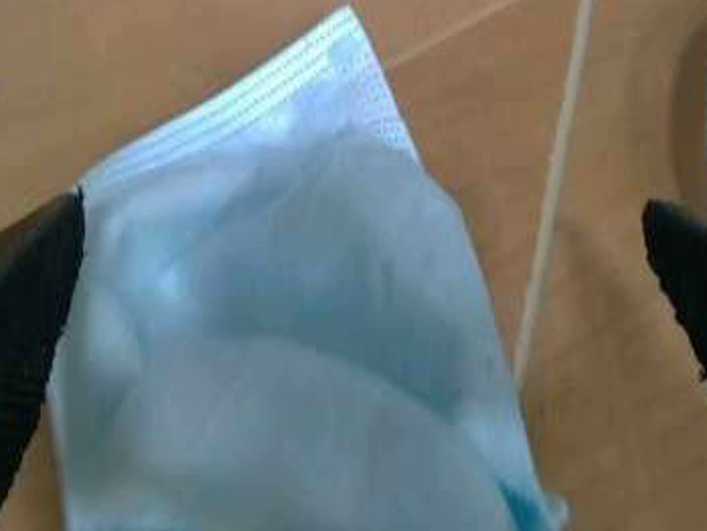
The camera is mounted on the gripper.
Operator: Depth of pixel (689,446) from the viewer? I need it in mm. A rough figure will do.
Robot: 215 mm
Operator: Tell me the distance from the viewpoint to pixel (337,51). I need it in mm. A rough figure will do.
Robot: 241 mm
Operator: what is distance of pixel (671,337) to the camera
I need it in mm. A rough figure will do.
Robot: 225 mm
Operator: How far are pixel (572,444) and pixel (689,446) from each other? I need it in mm. A rough figure will do.
Robot: 35 mm
Operator: how far away is pixel (608,104) from the camera in this shot
I need it in mm. A rough figure will do.
Robot: 251 mm
Operator: Determine the distance from pixel (337,51) to pixel (671,337). I need it in mm. A rough figure will do.
Robot: 134 mm
Operator: What distance separates pixel (493,163) from the camera? I need it in mm. A rough figure will do.
Robot: 244 mm
